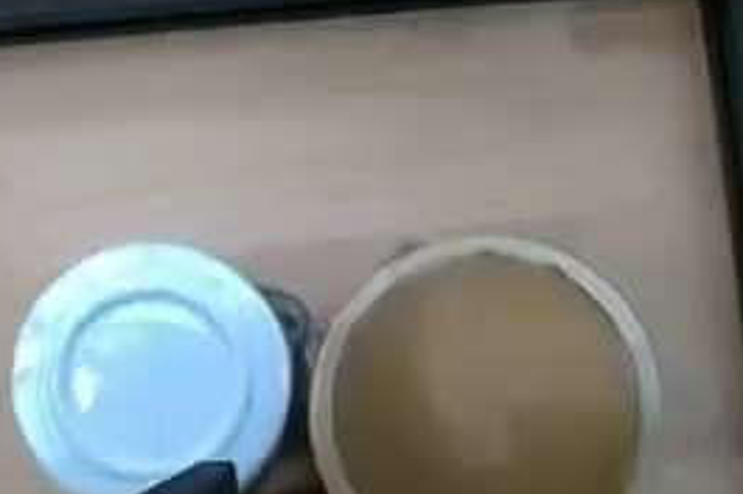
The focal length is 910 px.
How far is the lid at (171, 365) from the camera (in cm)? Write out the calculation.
Real span ~ 4.5 cm
Edges: (11, 392), (288, 347)
Span in pixels = sqrt((288 - 11)**2 + (392 - 347)**2) = 281 px
Depth = focal length * real span / span in pixels = 910 * 4.5 / 281 = 14.6 cm
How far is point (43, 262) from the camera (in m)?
0.248
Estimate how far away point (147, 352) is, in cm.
14.8
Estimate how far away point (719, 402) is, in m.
0.267
